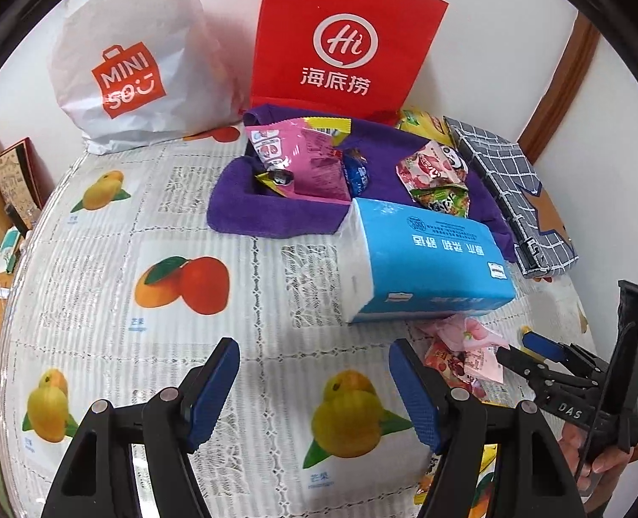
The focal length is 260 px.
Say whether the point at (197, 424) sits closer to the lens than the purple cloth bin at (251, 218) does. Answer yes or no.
yes
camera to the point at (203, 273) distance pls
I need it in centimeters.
19.6
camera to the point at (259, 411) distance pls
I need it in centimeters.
14.7
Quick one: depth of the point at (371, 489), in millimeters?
123
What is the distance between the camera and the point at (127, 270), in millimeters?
180
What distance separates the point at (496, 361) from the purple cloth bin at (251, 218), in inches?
9.7
